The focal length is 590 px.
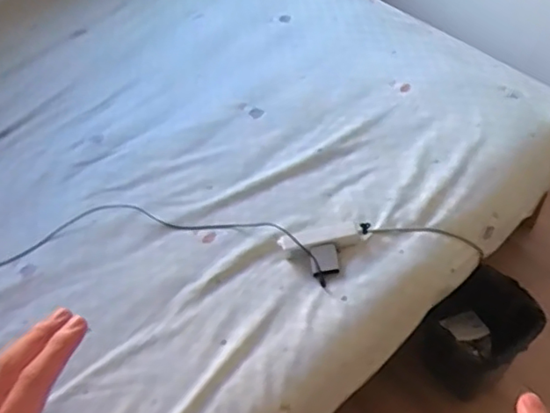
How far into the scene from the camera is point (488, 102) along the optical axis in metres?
1.453

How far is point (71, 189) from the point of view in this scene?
1369mm

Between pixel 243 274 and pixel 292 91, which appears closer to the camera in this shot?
pixel 243 274

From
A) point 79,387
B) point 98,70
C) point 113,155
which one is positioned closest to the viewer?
point 79,387

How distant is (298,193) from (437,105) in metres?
0.440

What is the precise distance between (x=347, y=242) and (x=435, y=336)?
44.9 centimetres

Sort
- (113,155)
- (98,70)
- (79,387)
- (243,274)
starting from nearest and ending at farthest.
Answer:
(79,387) < (243,274) < (113,155) < (98,70)

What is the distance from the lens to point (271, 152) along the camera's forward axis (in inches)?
55.36

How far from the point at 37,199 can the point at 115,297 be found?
1.159 ft

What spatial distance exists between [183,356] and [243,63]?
2.877ft

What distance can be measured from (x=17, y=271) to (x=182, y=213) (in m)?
0.340

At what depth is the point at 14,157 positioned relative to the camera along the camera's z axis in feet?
4.738

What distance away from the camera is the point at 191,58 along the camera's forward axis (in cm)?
170.5

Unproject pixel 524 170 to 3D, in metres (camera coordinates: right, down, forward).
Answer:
(0.546, -0.078, 1.261)

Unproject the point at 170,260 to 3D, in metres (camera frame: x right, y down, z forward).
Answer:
(-0.212, 0.112, 1.236)

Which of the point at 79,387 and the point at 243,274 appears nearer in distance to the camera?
the point at 79,387

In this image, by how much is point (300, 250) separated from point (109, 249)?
0.396 meters

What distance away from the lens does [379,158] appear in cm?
134.6

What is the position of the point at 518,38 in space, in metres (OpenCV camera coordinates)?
(0.792, -0.547, 1.898)

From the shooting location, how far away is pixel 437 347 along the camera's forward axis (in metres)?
1.463

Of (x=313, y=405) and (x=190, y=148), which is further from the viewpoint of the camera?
(x=190, y=148)

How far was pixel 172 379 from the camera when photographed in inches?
41.84

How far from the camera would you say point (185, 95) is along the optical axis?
1.580 metres
